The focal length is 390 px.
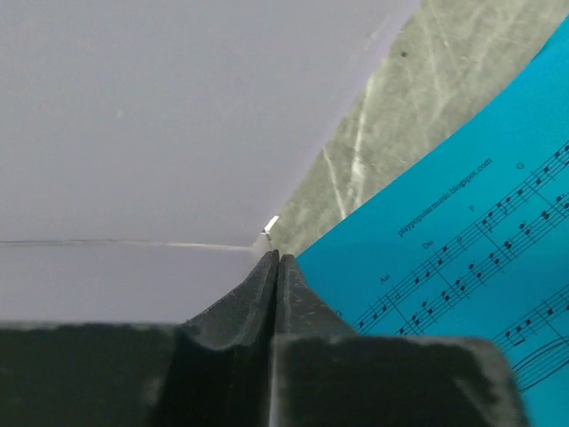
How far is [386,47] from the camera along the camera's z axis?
0.255m

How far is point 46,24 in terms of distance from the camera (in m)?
0.202

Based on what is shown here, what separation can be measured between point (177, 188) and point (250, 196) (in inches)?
2.66

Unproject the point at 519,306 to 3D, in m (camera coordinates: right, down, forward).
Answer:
(0.104, 0.041, 0.166)

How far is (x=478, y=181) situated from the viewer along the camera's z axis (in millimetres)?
189

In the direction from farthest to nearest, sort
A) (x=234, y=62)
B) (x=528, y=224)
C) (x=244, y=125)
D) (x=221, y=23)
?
(x=244, y=125), (x=234, y=62), (x=221, y=23), (x=528, y=224)

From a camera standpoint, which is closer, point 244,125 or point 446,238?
point 446,238

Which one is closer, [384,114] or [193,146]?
[384,114]

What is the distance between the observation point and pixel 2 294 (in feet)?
0.966

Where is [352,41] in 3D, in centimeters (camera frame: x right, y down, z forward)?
(4.5, -11.3, 25.3)

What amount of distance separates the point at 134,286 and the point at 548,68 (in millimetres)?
331

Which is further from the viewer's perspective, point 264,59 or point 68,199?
point 68,199

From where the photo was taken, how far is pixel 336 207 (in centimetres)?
29.8

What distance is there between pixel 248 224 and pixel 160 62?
19.4 centimetres

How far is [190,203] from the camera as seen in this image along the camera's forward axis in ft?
1.129

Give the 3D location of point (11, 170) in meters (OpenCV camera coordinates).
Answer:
(-0.188, -0.030, 0.269)

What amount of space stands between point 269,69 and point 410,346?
247 millimetres

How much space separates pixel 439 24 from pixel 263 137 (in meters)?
0.143

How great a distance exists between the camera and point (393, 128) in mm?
249

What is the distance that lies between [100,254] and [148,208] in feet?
0.212

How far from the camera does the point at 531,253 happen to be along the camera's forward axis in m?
0.167

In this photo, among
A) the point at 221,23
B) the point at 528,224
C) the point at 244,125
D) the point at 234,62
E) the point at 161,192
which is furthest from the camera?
the point at 161,192

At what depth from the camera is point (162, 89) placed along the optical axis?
248 mm
